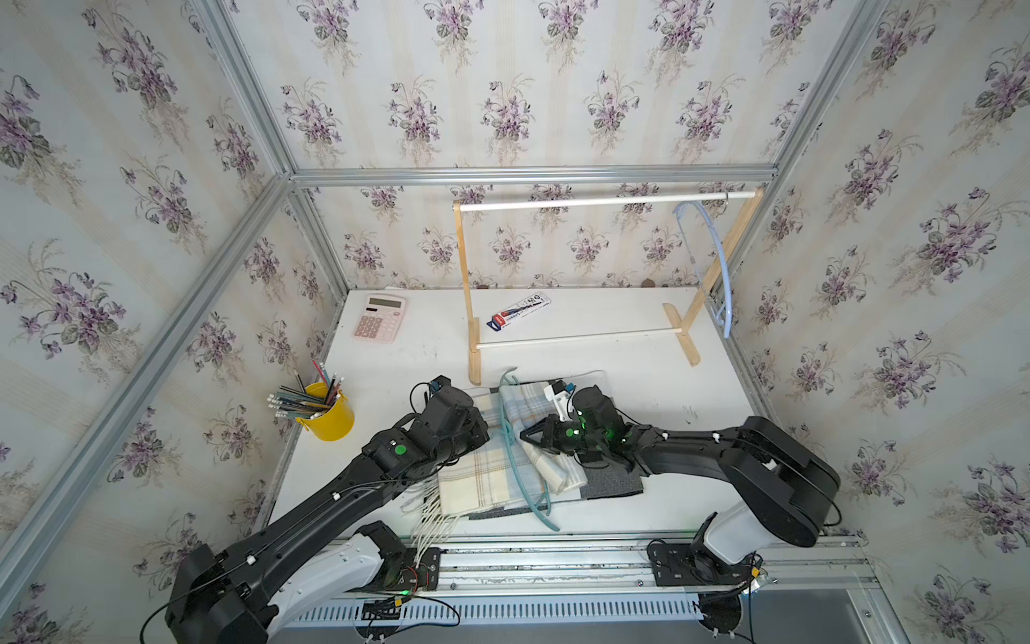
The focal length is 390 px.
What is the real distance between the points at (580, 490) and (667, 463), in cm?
28.9
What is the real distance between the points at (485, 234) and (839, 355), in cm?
89.9
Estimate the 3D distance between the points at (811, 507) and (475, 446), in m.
0.47
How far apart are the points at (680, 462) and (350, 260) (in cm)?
105.1
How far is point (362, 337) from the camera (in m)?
1.10
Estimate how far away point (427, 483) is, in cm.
84.3
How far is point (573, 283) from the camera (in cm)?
126.4
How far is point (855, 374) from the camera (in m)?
0.80
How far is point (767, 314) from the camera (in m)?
1.05
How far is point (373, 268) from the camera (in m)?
1.22
